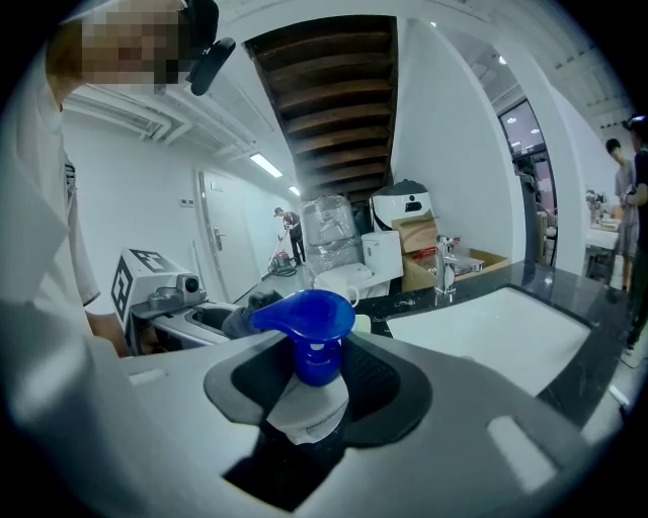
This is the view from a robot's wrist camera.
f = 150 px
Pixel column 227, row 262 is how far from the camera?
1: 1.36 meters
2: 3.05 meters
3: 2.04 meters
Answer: 3
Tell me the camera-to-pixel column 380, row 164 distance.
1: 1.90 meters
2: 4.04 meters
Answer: 1
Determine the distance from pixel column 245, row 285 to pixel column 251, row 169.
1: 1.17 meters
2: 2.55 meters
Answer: 2
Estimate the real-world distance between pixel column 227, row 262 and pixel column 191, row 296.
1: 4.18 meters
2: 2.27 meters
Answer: 2
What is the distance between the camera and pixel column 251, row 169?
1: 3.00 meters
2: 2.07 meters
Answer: 1
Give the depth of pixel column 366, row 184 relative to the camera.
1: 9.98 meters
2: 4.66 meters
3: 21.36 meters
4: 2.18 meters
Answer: 4
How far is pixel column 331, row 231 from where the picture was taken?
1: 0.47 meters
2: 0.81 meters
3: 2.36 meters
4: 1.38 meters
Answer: 4
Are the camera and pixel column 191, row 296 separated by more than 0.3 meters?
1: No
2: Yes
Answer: 1
